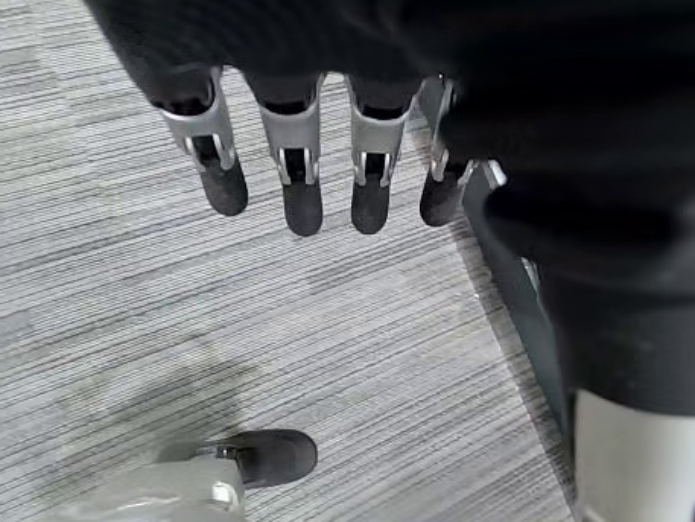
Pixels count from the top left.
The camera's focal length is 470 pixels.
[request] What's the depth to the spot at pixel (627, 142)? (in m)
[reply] About 0.05 meters.
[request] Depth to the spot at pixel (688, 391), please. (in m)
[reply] About 0.06 meters.
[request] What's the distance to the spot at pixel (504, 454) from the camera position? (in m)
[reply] About 0.59 meters.
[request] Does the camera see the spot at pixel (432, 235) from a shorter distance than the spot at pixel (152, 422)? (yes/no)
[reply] No.
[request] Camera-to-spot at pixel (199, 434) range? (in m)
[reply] About 0.52 meters.
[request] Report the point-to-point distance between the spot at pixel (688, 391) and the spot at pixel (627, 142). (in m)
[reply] About 0.03 meters.
